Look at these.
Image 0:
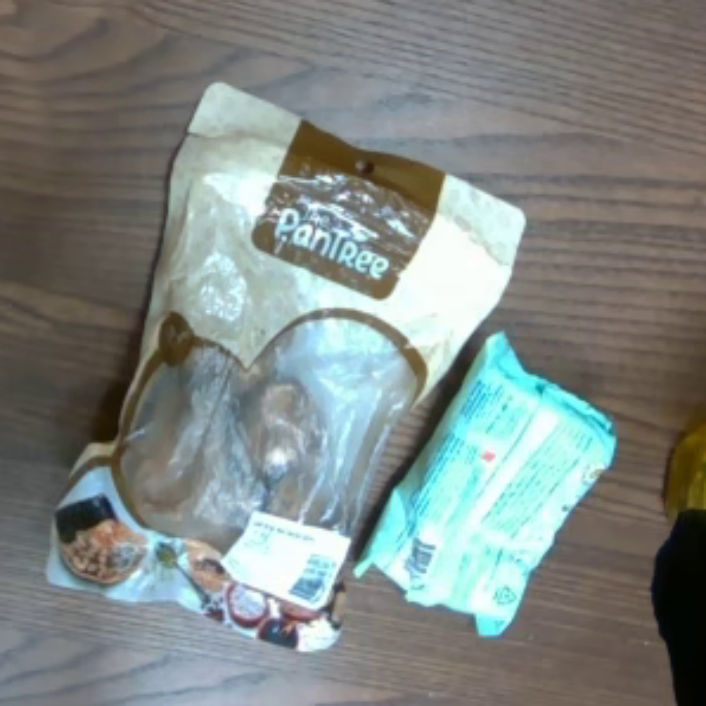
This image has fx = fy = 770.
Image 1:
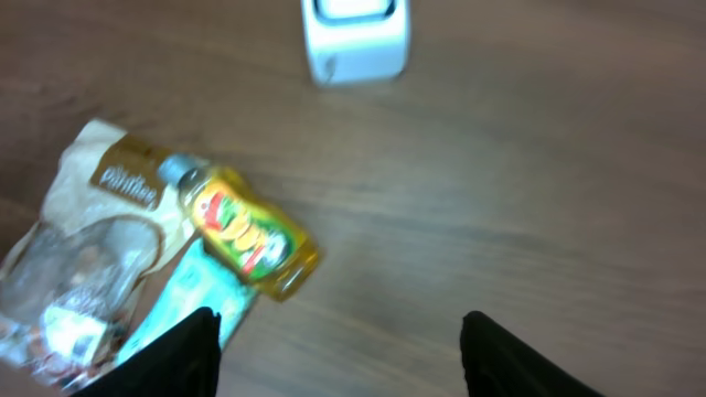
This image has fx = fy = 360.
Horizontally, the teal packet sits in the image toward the left.
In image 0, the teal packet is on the right.
